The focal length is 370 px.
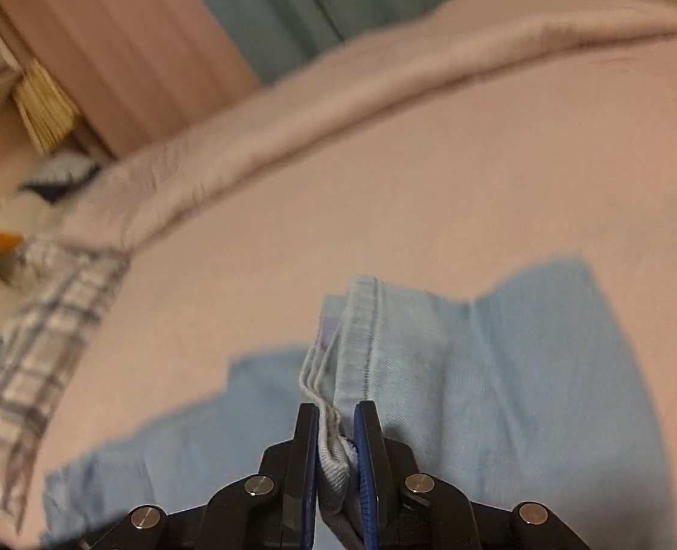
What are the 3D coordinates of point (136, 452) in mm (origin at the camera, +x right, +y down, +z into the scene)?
(-192, 162, 287)

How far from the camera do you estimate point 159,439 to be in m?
0.29

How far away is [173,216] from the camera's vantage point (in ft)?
2.73

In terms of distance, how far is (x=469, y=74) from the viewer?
55.9 centimetres

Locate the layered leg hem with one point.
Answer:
(355,327)

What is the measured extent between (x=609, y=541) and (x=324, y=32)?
58.62 inches

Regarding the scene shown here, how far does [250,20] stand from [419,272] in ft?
4.46

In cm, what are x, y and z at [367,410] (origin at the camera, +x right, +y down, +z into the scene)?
(0.9, 4.1, 10.7)

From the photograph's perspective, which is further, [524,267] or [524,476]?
[524,267]

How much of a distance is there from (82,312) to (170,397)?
52.2 cm

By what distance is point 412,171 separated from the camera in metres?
0.42

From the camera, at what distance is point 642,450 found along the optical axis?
0.374 ft

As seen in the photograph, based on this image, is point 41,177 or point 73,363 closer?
point 73,363

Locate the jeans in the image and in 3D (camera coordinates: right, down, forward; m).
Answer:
(548, 388), at (0.108, 0.055, 0.163)

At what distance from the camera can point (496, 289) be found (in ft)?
0.75

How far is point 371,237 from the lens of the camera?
1.193 feet

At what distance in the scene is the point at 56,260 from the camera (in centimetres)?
87.5

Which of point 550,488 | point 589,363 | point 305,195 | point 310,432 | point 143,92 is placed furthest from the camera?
point 143,92

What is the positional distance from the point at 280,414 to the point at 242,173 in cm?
61.5
